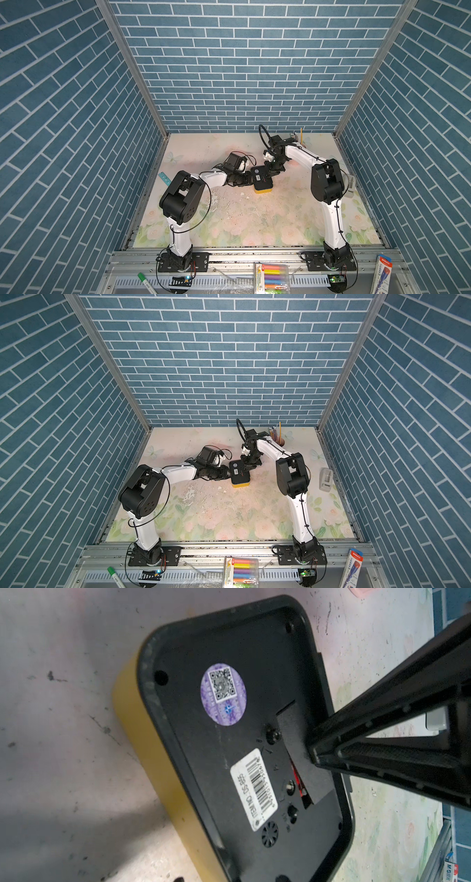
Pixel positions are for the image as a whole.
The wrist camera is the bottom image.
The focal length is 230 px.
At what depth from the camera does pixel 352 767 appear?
0.387ft

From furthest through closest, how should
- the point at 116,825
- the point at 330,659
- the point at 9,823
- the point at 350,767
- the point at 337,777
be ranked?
1. the point at 330,659
2. the point at 337,777
3. the point at 350,767
4. the point at 116,825
5. the point at 9,823

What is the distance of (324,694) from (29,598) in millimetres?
138

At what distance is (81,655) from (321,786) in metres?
0.133

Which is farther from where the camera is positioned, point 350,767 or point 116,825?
point 350,767

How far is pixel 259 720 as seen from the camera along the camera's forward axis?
108mm

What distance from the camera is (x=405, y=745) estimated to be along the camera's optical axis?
104 millimetres

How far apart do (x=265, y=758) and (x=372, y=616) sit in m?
0.252

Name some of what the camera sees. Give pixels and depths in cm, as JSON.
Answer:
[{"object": "battery", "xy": [296, 778], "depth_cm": 12.5}]

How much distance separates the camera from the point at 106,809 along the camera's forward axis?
0.096 meters

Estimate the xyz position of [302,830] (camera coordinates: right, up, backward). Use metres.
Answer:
(0.036, -0.049, -0.124)

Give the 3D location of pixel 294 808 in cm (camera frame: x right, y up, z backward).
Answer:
(3.0, -3.6, -11.8)

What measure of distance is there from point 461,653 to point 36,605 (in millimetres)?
151

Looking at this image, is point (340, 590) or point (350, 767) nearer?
point (350, 767)

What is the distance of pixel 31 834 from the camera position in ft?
0.266

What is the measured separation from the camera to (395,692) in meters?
0.095

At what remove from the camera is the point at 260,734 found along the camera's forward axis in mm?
108

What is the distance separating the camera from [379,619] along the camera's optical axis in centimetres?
28.2
